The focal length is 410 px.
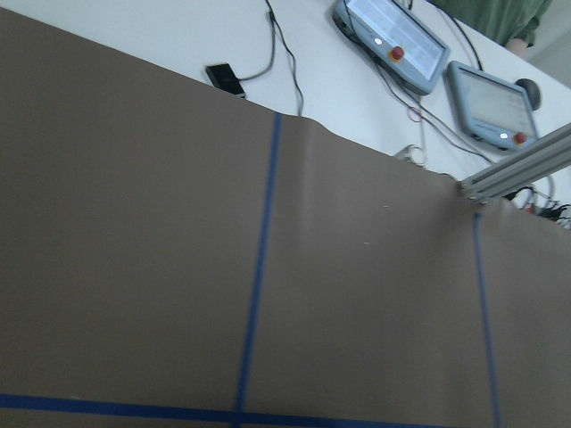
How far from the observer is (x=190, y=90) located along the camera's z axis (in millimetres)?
533

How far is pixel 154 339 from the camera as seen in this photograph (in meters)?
0.403

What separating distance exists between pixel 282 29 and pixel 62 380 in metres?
0.665

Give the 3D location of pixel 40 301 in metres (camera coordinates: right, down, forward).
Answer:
(-0.221, 0.078, 0.372)

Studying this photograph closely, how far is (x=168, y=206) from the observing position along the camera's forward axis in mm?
461

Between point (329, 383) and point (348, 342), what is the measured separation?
5.4cm

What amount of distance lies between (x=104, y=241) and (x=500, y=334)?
0.560 meters

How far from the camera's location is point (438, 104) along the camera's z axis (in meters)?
0.883

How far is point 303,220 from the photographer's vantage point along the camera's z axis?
52.7 cm

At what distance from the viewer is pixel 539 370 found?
62.5 cm

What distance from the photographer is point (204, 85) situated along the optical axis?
21.54 inches

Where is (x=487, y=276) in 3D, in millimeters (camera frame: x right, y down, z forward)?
(317, 96, 650)

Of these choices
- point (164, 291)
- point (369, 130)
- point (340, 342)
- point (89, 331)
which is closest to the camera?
point (89, 331)

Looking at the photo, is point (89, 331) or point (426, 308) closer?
point (89, 331)

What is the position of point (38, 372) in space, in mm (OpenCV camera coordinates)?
(-210, 134, 352)

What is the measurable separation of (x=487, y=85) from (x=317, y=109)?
0.509 metres

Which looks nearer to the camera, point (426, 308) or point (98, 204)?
point (98, 204)

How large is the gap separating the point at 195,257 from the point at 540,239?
63.7 cm

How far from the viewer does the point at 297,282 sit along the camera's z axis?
49.5 cm

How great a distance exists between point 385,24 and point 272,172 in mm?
532

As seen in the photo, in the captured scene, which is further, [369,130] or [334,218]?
[369,130]

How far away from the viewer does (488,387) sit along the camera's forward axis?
0.567m

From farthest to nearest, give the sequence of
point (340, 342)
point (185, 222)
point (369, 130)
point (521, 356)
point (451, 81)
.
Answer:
point (451, 81)
point (369, 130)
point (521, 356)
point (340, 342)
point (185, 222)
